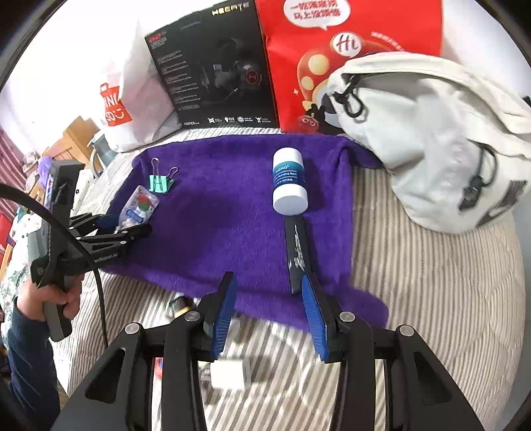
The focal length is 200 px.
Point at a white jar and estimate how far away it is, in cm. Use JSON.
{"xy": [290, 196], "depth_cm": 19.6}
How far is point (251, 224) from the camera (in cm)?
22.4
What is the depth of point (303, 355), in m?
0.152
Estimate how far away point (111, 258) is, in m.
0.163
